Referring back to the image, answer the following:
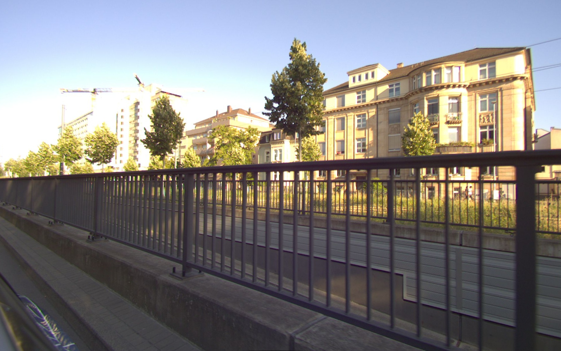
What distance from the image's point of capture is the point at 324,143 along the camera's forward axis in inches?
1927

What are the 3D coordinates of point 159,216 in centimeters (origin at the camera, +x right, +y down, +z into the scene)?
(-542, 188, 1350)

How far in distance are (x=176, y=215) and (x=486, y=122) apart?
121 feet

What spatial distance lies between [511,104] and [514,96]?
30.6 inches

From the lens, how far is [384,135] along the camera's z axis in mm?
41889

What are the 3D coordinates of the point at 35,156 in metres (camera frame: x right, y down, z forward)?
(-29.39, -2.21, 35.64)

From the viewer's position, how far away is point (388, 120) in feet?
137

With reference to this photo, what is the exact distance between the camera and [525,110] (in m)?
35.8

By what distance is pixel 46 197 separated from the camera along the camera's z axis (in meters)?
6.47

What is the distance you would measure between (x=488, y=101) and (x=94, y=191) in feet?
136

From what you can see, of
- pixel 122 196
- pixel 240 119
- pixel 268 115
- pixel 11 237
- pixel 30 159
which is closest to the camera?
pixel 122 196

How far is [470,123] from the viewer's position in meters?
34.9

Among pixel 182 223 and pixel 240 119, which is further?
pixel 240 119

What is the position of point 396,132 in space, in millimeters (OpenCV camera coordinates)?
(16926, -5783, 40879)

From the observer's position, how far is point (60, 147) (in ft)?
95.6

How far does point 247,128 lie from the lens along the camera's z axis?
55861 millimetres

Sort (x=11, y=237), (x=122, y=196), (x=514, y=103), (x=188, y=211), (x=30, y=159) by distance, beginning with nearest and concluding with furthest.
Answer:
1. (x=122, y=196)
2. (x=11, y=237)
3. (x=188, y=211)
4. (x=514, y=103)
5. (x=30, y=159)

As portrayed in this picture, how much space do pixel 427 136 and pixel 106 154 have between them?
79.0 ft

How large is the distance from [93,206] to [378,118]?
42873 millimetres

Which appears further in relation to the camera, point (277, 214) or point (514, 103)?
point (514, 103)

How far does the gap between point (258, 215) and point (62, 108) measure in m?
34.3

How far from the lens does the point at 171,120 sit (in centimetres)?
1630

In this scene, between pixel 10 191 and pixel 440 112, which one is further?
pixel 440 112
